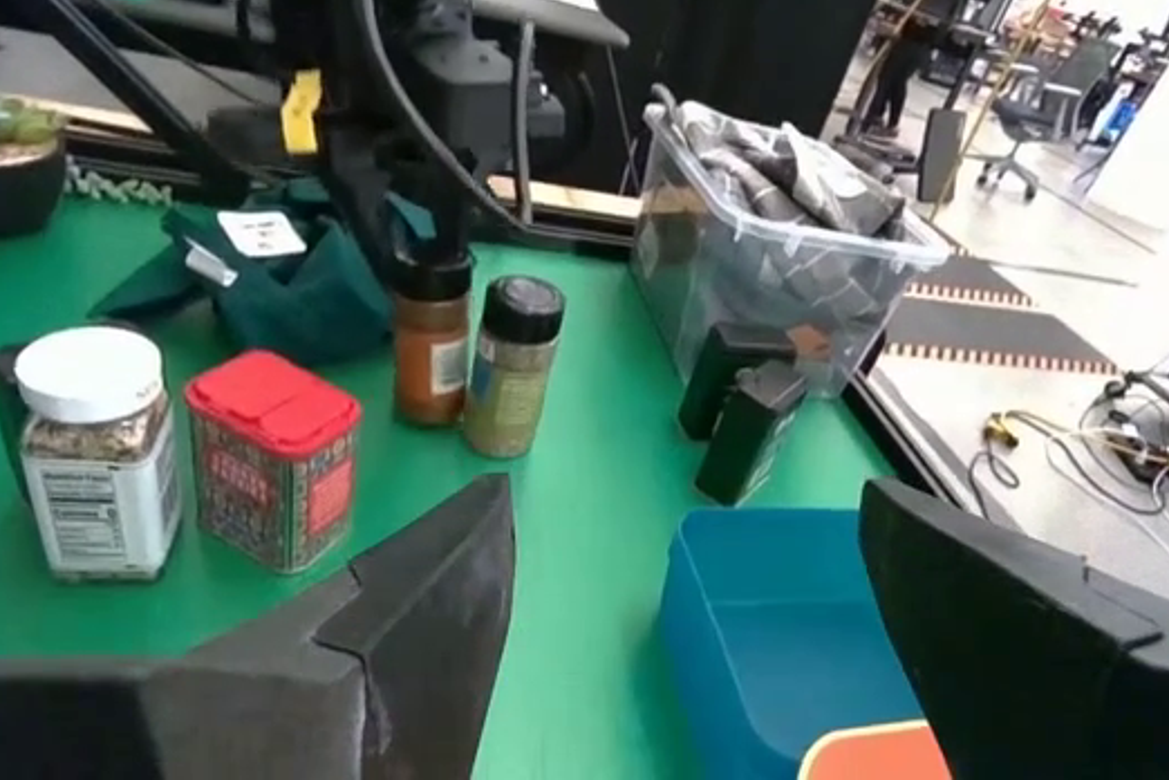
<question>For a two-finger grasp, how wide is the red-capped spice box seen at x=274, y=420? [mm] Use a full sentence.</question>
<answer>From the image, the width of the red-capped spice box seen at x=274, y=420 is estimated at 70 millimeters.</answer>
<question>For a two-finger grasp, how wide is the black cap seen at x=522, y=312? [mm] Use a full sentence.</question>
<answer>From the image, the width of the black cap seen at x=522, y=312 is estimated at 42 millimeters.</answer>
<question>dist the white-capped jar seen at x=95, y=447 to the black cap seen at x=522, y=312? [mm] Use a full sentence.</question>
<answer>The distance separating the white-capped jar seen at x=95, y=447 and the black cap seen at x=522, y=312 is roughly 198 millimeters.</answer>
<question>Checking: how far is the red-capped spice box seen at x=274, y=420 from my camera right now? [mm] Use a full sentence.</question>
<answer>The range from the camera to the red-capped spice box seen at x=274, y=420 is 310 millimeters.</answer>
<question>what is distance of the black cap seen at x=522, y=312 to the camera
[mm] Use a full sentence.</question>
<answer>The black cap seen at x=522, y=312 lies at roughly 392 millimeters from the camera.</answer>
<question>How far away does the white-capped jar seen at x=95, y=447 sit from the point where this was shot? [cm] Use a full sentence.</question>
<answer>The distance from the camera to the white-capped jar seen at x=95, y=447 is 27.3 centimeters.</answer>
